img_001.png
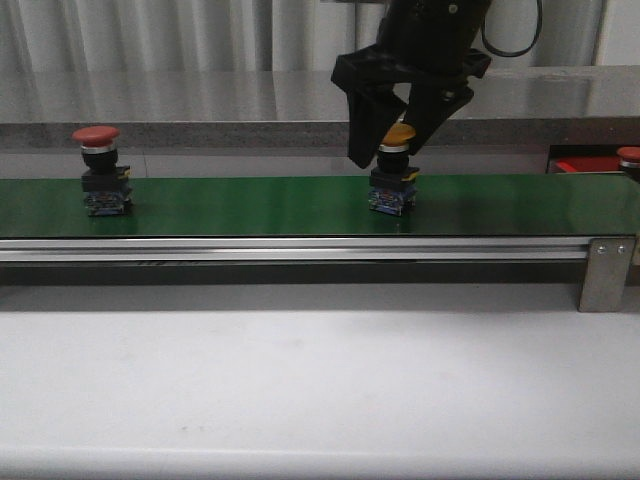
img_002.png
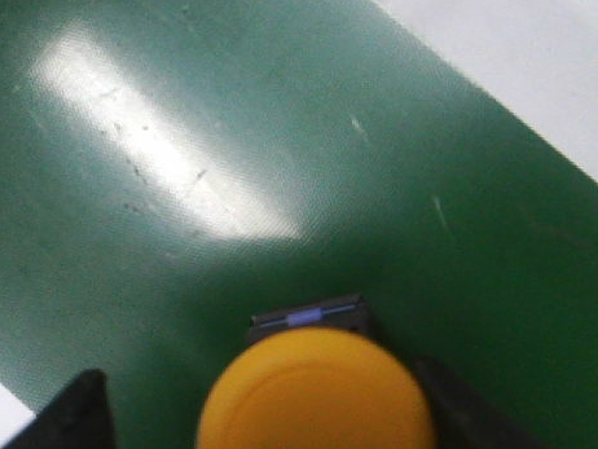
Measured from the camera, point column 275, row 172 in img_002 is 17.6 centimeters away.
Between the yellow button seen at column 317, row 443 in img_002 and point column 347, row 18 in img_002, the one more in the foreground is the yellow button seen at column 317, row 443 in img_002.
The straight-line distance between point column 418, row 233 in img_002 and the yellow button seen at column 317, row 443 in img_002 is 9.0 centimeters.
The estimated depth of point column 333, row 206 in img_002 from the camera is 17.6 centimeters.
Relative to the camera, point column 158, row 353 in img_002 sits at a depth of 17.3 centimeters.
